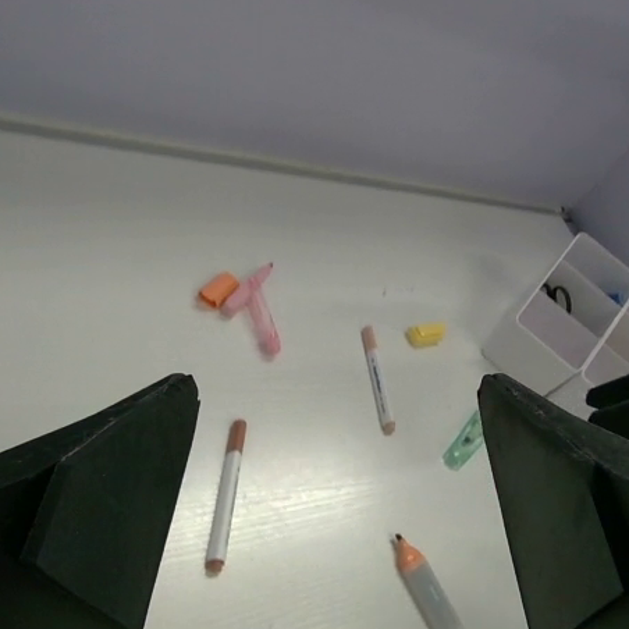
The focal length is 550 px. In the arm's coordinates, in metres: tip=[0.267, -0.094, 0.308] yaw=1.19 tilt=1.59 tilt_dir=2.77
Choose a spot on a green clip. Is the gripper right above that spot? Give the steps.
Green clip: at (469, 440)
Where the gripper would land: (159, 615)
Gap right in the picture ≈ 0.272 m
Gap up in the picture ≈ 0.187 m
Picture right, in the arm's axes = (cos(yaw), sin(yaw)) = (cos(1.19), sin(1.19)) = (0.372, 0.928)
Picture up, in the arm's axes = (-sin(yaw), cos(yaw)) = (-0.928, 0.372)
Move = gap right × picture right + gap up × picture up = 0.272 × (0.372, 0.928) + 0.187 × (-0.928, 0.372) = (-0.072, 0.322) m
Goal = tip + move = (0.267, -0.094) + (-0.072, 0.322) = (0.195, 0.228) m
Distance to move = √((-0.072)² + 0.322²) = 0.330 m
Lined up (within 0.02 m)? 0.330 ≥ 0.02, so no
